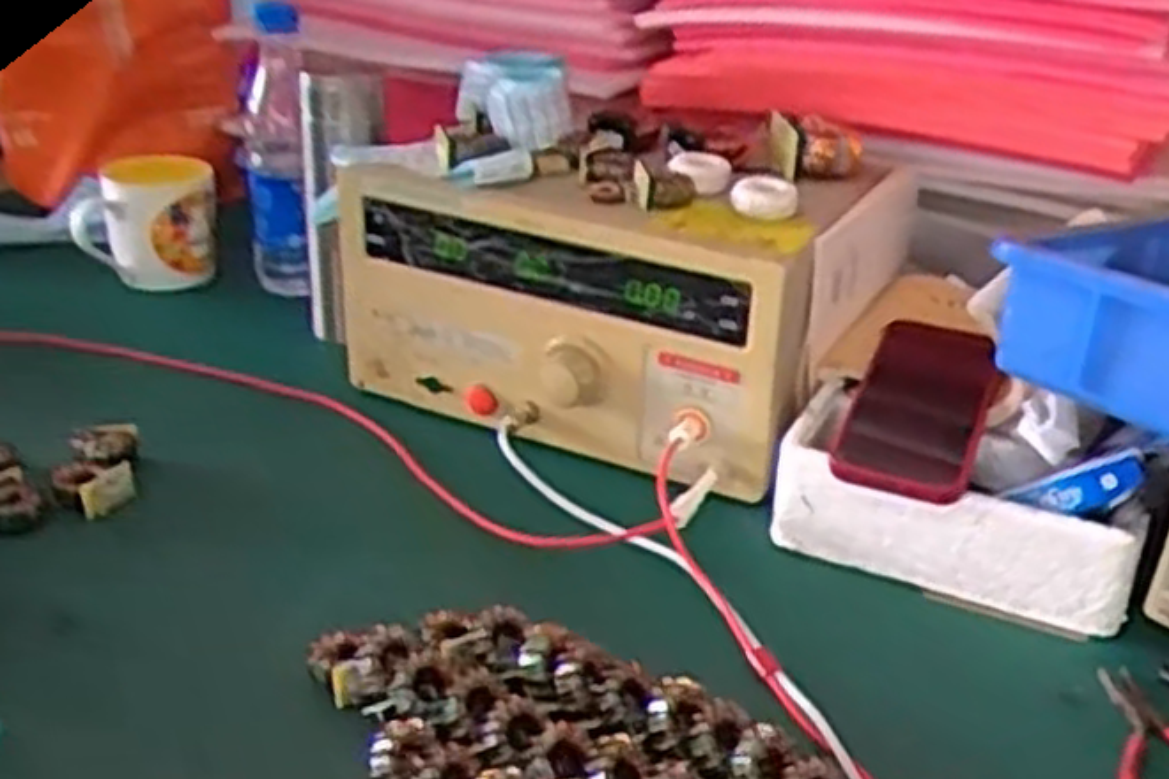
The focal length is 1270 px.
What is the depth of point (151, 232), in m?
0.946
